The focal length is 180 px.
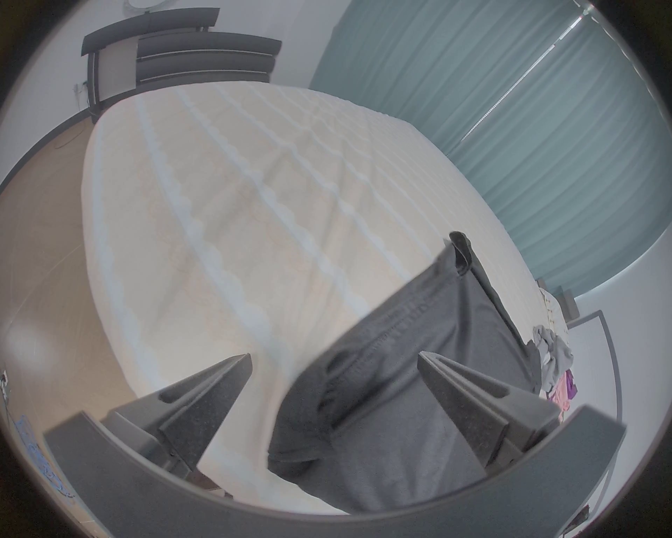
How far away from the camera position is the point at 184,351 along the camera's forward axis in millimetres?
85

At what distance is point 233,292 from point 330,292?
74 mm

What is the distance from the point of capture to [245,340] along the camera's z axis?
105 millimetres

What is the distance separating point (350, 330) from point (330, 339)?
0.064 feet

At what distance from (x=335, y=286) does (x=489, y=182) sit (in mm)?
1617

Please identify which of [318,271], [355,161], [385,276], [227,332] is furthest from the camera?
[355,161]

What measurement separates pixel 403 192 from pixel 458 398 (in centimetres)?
31.8

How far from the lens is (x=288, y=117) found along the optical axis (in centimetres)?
26.0

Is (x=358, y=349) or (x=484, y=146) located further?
(x=484, y=146)

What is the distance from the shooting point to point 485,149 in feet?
3.07

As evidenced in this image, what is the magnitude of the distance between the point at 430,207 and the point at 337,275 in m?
0.28

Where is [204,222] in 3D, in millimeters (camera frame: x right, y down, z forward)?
(-105, -37, 123)

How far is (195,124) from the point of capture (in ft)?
0.53

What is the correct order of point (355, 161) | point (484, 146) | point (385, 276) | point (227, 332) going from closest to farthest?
point (227, 332)
point (385, 276)
point (355, 161)
point (484, 146)

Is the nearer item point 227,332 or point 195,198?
point 227,332

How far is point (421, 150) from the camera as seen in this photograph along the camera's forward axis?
600mm

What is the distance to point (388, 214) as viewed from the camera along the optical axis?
0.24 m

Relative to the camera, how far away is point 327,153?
0.806ft

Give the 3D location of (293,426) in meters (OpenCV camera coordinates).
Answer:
(-0.025, 0.095, 0.086)

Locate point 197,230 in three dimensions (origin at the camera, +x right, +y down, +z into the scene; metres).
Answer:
(-0.107, -0.030, 0.119)

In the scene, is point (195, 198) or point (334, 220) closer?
point (195, 198)

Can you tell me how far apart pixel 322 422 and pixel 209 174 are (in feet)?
0.75

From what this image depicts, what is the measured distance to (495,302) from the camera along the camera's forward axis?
28.0 cm
